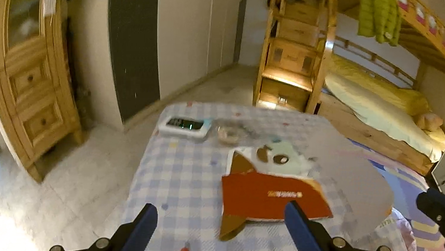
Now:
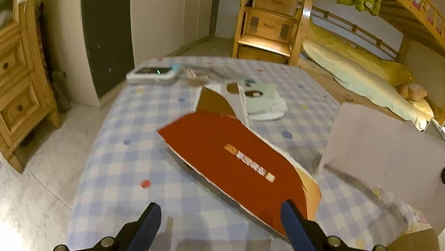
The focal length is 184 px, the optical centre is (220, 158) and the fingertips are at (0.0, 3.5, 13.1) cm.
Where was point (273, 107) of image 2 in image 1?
[299, 174]
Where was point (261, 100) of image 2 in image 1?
[288, 166]
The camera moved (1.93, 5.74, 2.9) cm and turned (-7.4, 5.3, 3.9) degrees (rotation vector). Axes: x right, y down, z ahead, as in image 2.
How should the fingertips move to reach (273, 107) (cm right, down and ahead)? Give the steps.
Match in image 1: (299, 174)
Lens distortion: too large to triangulate
Depth: about 24.6 cm
Right of the camera: about 7.6 cm
Down from the camera: about -7.3 cm
From the fingertips = (right, down, depth) - fingertips = (7.6, -7.3, 24.6) - (0.0, 3.5, 13.1) = (7.6, -10.8, 11.5) cm
Is that point where the fingertips would close? no
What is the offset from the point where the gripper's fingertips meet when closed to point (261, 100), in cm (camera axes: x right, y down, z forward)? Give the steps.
Match in image 1: (288, 166)
Lens distortion: too large to triangulate
Depth: about 24.7 cm
Right of the camera: about 5.9 cm
Down from the camera: about -8.3 cm
From the fingertips = (right, down, depth) - fingertips = (5.9, -8.3, 24.7) - (0.0, 3.5, 13.1) = (5.9, -11.8, 11.6) cm
Is that point where the fingertips would close? no
